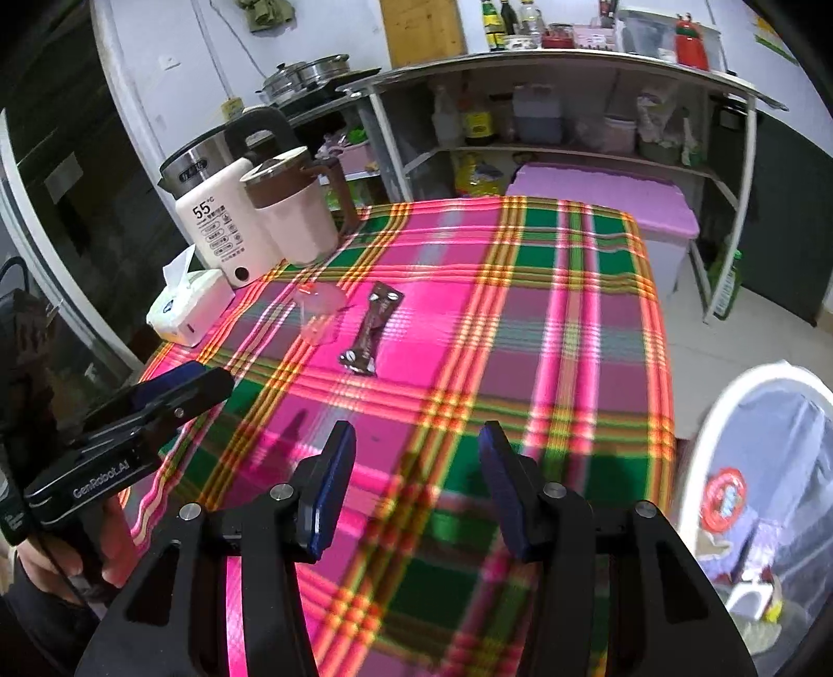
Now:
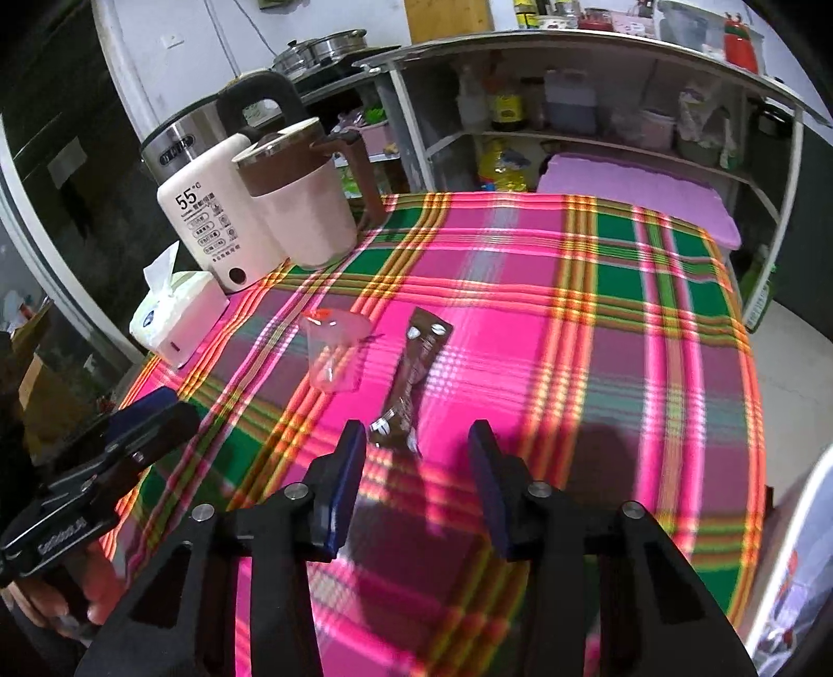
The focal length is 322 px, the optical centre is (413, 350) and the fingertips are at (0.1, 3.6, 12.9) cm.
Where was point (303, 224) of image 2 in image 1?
[297, 228]
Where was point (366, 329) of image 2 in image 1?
[342, 301]
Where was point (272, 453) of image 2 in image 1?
[271, 389]
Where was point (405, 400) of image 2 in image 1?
[366, 337]
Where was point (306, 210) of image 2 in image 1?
[299, 218]
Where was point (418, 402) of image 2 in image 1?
[376, 342]
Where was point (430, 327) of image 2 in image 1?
[387, 295]
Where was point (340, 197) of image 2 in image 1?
[325, 208]
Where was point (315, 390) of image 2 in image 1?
[305, 344]
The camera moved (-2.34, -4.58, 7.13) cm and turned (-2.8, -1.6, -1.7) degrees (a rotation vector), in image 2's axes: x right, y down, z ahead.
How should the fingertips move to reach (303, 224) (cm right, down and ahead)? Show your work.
Same point in image 1: (297, 228)
Lens distortion: too large to triangulate
Depth by eye ≈ 25.2 cm
Right of the camera ≈ -9.5 cm
Down from the camera ≈ -11.0 cm
From the fingertips = (right, down, depth) − fingertips = (-9.5, -11.0, 25.2) − (0.1, 3.6, 12.9) = (-9.6, -14.6, 12.3) cm
Between the fingers? no
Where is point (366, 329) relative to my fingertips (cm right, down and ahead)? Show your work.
Same point in image 1: (342, 301)
Lens distortion: small
Without the rotation = (342, 301) rotated by (2.8, 1.6, 1.7) degrees = (353, 283)
Disparity in y = 283 − 329 = -46 px
Pixels from centre = 283 − 350 = -67 px
Depth = (focal length × move down − pixels from centre × move ahead) / disparity = (322 × (-4.58) − (-67) × 7.13) / (-46) = (-1474.76 − (-477.71)) / (-46) = -997.05 / (-46) = 21.7 cm
Right of the camera = (x − centre x) × depth / focal length = (366 − 413) × 21.7 / 322 = -3.2 cm
Down from the camera = (y − centre y) × depth / focal length = (329 − 350) × 21.7 / 322 = -1.4 cm
From the fingertips = (right, down, depth) − fingertips = (-3.2, -1.4, 21.7) − (0.1, 3.6, 12.9) = (-3.3, -5.0, 8.8) cm
Between the fingers? no
